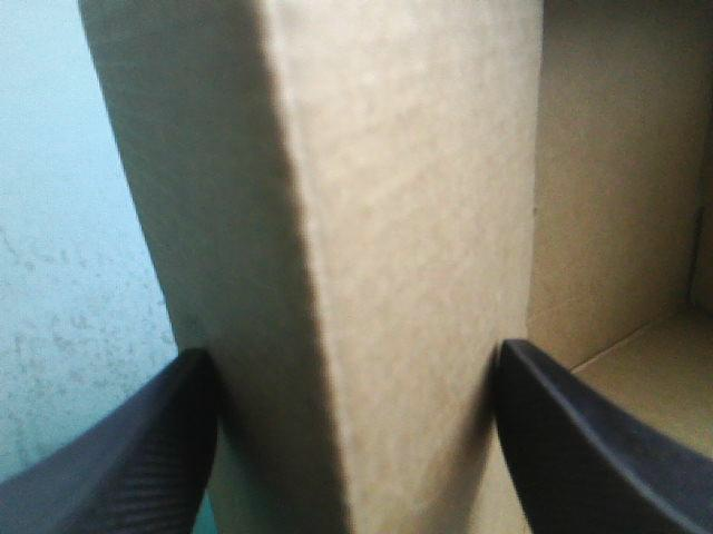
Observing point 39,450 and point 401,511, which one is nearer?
point 401,511

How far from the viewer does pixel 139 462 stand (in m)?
0.079

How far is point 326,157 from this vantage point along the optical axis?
0.064m

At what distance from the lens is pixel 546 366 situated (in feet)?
0.333

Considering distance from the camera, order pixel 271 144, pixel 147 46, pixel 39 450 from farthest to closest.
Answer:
1. pixel 39 450
2. pixel 147 46
3. pixel 271 144

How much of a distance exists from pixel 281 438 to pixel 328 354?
3.0 cm

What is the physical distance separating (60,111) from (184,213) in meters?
0.361

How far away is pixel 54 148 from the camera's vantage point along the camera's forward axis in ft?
1.251

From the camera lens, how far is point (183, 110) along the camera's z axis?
8.1 centimetres

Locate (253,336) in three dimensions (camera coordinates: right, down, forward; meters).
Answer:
(-0.016, 0.015, 0.087)

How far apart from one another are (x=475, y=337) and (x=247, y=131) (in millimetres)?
67

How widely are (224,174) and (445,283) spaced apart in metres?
0.042

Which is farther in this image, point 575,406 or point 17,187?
point 17,187

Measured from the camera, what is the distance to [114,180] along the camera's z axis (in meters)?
0.393

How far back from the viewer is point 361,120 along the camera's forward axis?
68 millimetres

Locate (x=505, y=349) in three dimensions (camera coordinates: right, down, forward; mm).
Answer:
(31, 22, 112)

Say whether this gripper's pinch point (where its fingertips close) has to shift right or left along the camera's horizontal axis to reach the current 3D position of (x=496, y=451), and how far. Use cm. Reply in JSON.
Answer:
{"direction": "right", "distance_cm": 3.4}

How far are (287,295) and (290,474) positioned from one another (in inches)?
1.59

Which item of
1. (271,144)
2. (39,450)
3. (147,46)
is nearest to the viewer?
(271,144)

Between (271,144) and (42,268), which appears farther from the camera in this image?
(42,268)

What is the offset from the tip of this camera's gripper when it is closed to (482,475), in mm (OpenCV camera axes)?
(28, 23, 8)

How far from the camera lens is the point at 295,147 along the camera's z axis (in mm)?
61

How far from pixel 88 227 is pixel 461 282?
32.7 cm

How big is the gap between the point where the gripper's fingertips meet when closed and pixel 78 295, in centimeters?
27.6

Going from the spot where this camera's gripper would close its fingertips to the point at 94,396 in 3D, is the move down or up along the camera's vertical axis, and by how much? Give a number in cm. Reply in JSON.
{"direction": "down", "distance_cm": 5.7}

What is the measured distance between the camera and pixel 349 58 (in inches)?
2.53

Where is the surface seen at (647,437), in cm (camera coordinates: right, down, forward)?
(4.2, 2.8, 7.9)
